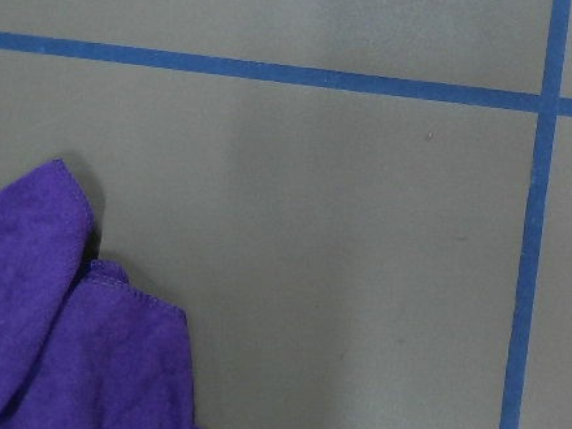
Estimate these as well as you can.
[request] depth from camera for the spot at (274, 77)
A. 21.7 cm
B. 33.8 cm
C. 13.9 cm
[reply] B
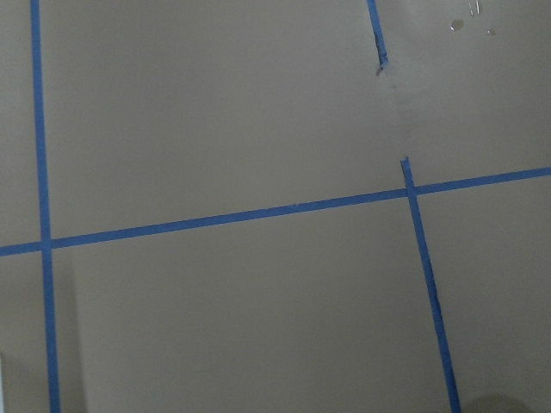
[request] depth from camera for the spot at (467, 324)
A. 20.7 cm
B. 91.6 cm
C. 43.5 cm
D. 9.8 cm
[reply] C
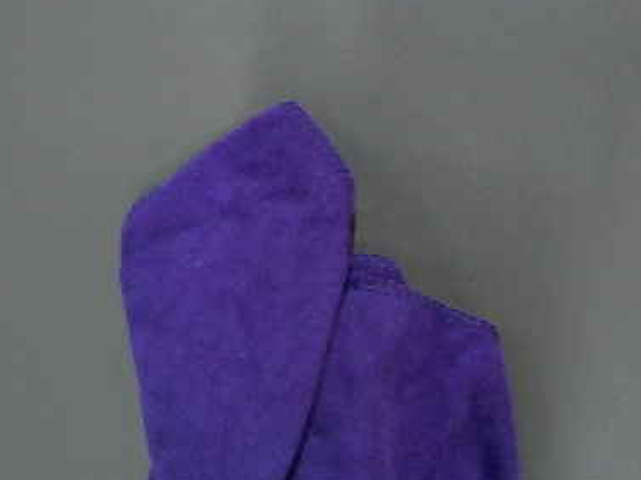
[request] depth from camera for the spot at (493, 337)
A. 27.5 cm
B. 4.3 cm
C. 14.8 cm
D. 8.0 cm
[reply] A
